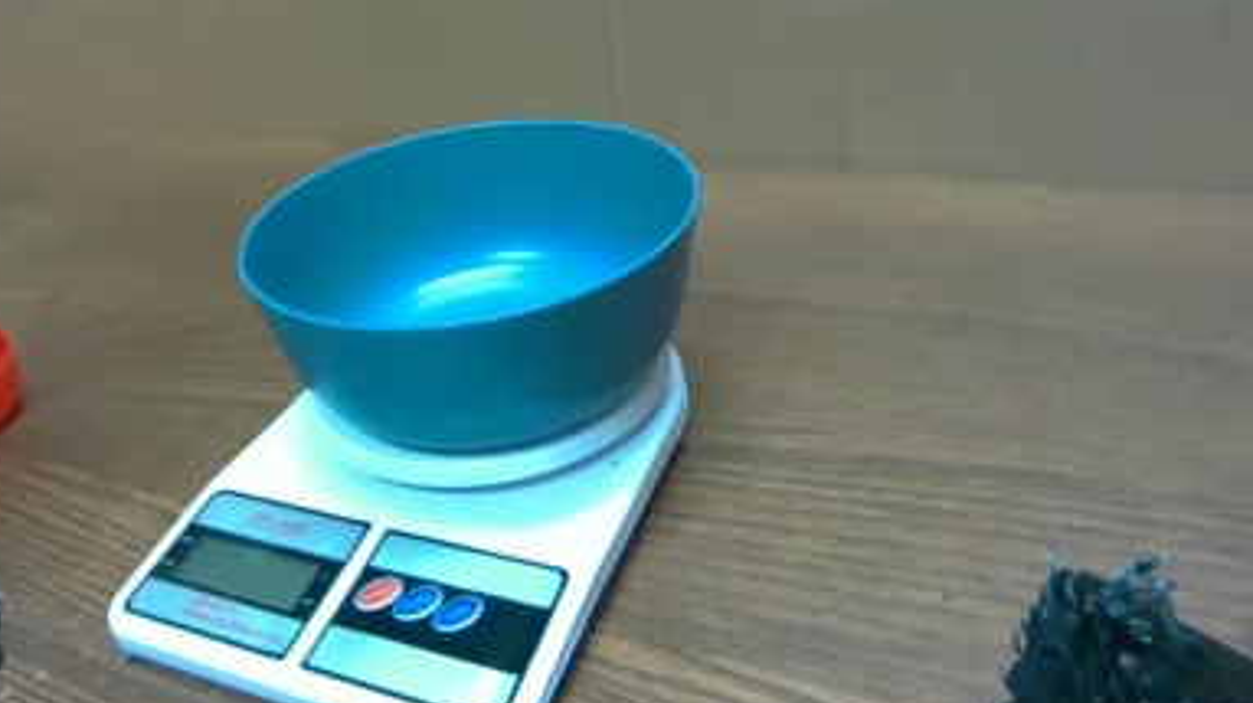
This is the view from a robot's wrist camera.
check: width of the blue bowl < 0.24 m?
Yes.
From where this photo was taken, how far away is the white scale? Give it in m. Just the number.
0.341
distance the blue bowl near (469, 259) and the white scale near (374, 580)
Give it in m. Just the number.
0.163
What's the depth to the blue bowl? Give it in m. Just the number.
0.467
